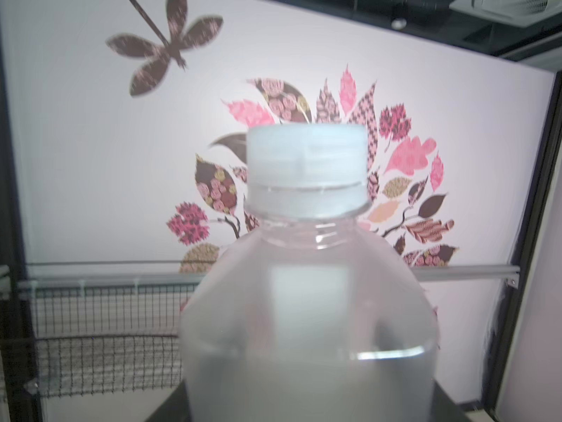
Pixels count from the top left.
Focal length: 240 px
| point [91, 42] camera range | 43.1 cm |
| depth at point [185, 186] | 50.5 cm |
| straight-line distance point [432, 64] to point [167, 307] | 79.4 cm |
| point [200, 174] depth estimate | 50.2 cm |
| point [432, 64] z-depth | 49.9 cm |
